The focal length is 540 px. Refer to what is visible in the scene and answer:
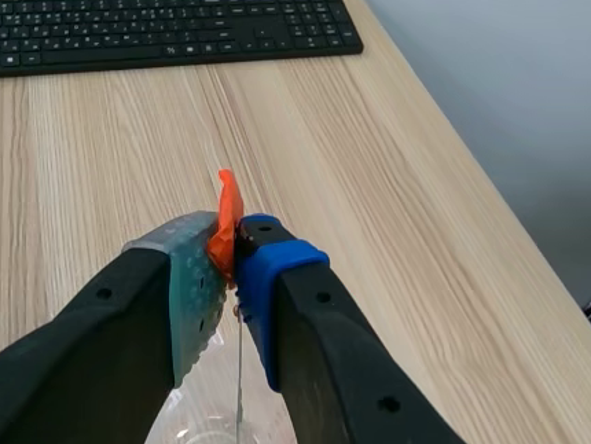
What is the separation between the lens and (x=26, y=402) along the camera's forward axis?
0.205 feet

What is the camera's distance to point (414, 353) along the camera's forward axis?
1.289 feet

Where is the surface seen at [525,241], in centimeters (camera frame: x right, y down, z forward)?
(20.0, 1.7, 47.3)

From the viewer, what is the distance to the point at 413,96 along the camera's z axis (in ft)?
1.868

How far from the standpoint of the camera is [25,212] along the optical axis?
0.416 m

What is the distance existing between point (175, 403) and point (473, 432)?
0.200m

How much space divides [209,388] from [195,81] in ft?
1.017

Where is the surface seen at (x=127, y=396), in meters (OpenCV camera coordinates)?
(-0.028, 0.029, 0.089)

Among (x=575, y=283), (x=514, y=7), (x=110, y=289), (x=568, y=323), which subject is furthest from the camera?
(x=575, y=283)

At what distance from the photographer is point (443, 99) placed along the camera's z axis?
29.66 inches

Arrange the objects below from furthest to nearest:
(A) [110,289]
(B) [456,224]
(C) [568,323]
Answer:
(B) [456,224]
(C) [568,323]
(A) [110,289]

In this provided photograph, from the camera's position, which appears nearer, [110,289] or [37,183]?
[110,289]

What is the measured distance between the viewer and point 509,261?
1.497 ft

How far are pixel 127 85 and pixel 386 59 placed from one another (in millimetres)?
283

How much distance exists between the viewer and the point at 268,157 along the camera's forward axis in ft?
1.599

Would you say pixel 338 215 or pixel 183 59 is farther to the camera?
pixel 183 59

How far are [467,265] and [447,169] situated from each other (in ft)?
0.350

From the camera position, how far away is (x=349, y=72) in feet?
1.898

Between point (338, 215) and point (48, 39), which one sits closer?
point (338, 215)

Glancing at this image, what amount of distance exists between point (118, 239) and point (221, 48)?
24.5cm

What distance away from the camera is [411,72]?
0.595 meters

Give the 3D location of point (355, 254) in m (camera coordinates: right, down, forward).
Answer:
(0.048, 0.027, 0.438)

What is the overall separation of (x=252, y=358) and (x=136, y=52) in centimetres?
33.2
